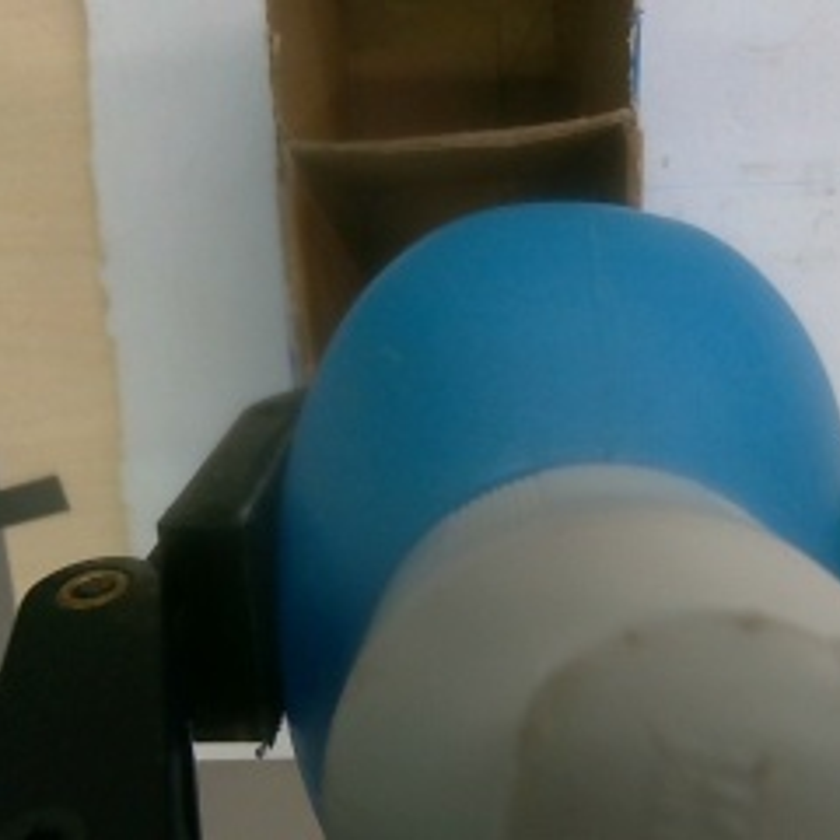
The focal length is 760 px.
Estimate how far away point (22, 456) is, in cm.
41.2
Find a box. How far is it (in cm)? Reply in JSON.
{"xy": [453, 99], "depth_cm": 36.1}
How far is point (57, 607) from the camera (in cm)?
7.0
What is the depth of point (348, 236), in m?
0.313
